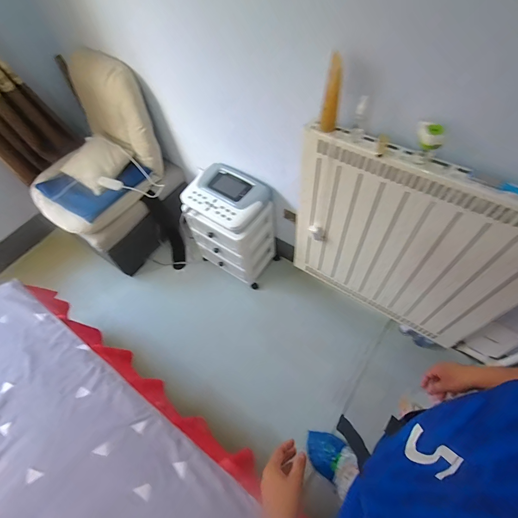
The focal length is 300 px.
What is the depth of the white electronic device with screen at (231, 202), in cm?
129.3
